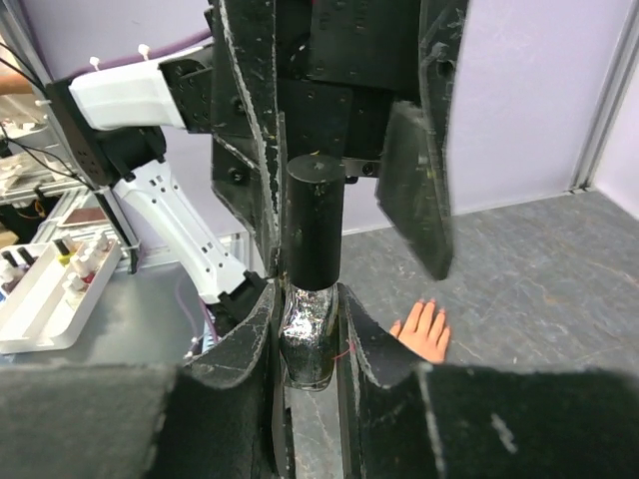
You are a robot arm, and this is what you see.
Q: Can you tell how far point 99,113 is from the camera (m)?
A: 0.399 metres.
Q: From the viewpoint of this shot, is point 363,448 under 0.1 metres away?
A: Yes
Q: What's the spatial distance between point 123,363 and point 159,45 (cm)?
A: ~52.2 centimetres
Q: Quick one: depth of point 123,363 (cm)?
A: Depth: 63.7 centimetres.
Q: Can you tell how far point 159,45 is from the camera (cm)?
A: Looks like 62.4 centimetres.
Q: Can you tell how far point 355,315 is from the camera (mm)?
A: Somewhere near 114 millimetres.
